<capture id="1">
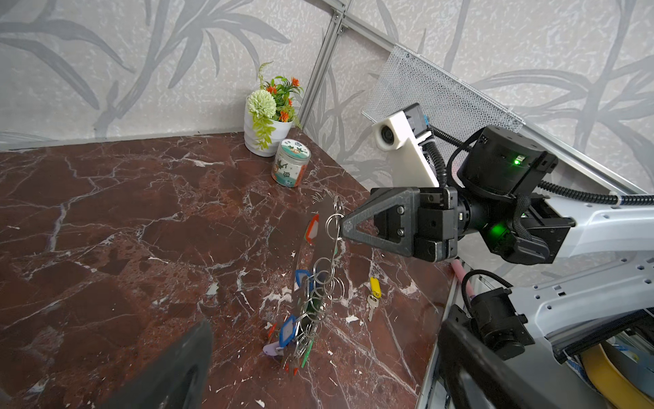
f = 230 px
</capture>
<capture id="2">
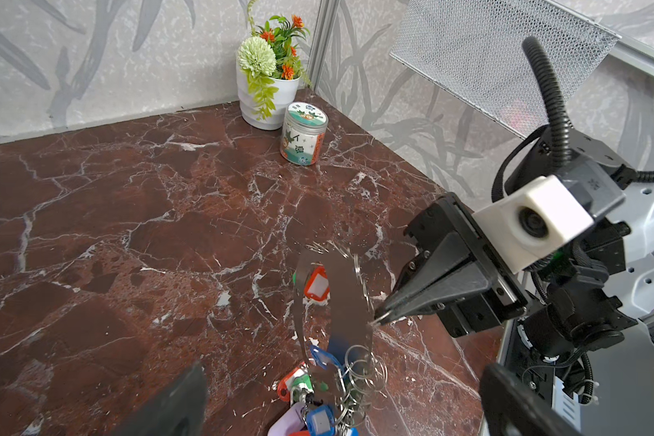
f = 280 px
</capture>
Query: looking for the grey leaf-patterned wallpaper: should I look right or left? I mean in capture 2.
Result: left
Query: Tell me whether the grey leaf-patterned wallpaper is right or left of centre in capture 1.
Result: left
